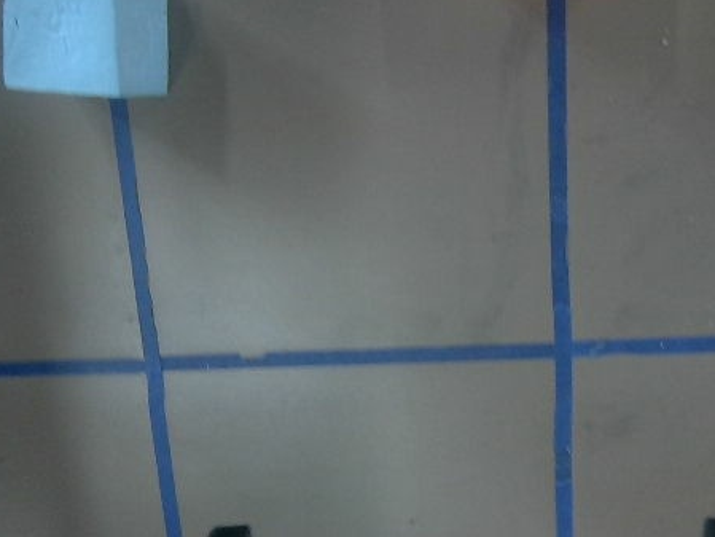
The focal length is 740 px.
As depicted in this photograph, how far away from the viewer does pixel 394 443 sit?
0.447 metres

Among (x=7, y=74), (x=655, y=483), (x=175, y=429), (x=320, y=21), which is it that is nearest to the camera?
(x=7, y=74)

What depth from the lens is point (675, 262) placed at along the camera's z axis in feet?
1.298

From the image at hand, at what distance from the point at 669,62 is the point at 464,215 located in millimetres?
135

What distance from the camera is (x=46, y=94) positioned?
17.06 inches

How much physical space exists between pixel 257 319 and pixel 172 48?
15.9 cm

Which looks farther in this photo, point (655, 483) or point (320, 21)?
point (655, 483)

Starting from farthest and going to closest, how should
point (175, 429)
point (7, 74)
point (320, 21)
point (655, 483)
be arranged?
1. point (175, 429)
2. point (655, 483)
3. point (320, 21)
4. point (7, 74)

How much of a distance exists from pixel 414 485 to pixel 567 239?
6.96 inches

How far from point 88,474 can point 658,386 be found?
0.357 meters

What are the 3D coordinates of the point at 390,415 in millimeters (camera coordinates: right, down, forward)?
(20, 88, 443)

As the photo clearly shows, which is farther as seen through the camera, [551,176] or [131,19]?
[551,176]

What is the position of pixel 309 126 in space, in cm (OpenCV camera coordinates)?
(-2.6, -7.9, 41.3)

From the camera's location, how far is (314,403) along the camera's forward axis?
0.450 metres

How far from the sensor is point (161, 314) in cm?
45.2

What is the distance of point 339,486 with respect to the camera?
459 mm

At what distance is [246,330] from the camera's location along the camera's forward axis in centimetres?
44.6

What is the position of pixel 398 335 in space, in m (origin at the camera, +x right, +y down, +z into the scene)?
(0.024, 0.039, 0.431)

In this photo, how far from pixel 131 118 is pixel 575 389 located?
298mm

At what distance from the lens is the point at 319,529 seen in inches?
18.43

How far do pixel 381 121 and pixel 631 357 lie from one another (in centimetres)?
19.6

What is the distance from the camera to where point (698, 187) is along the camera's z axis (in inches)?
15.15
